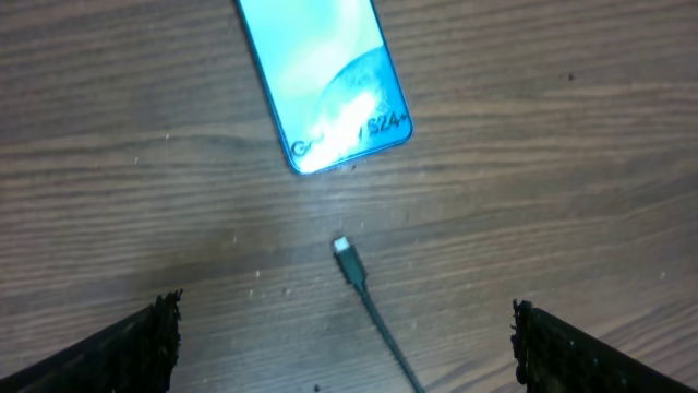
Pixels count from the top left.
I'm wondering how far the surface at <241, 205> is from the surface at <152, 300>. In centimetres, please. 6.6
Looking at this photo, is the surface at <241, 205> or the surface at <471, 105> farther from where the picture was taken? surface at <471, 105>
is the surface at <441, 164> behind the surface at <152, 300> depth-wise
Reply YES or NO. YES
